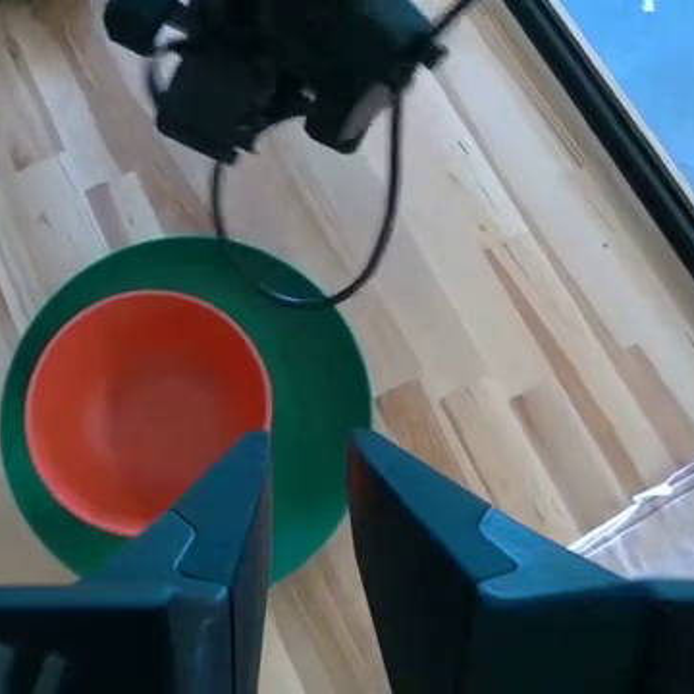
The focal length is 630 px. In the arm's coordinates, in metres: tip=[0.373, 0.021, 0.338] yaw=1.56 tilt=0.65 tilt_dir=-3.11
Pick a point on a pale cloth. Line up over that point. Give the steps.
Pale cloth: at (677, 521)
Where the gripper would land: (288, 515)
Error right in the image ≈ 0.274 m
Error up in the image ≈ -0.005 m
Image right, in the arm's axes = (cos(yaw), sin(yaw)) = (cos(1.56), sin(1.56)) = (0.011, 1.000)
Image up, in the arm's axes = (-sin(yaw), cos(yaw)) = (-1.000, 0.011)
Move = error right × image right + error up × image up = 0.274 × (0.011, 1.000) + (-0.005) × (-1.000, 0.011) = (0.008, 0.274) m
Goal = tip + move = (0.373, 0.021) + (0.008, 0.274) = (0.381, 0.295) m
Length of the move = √(0.008² + 0.274²) = 0.274 m
Lined up already (within 0.02 m)? 0.274 ≥ 0.02, so no
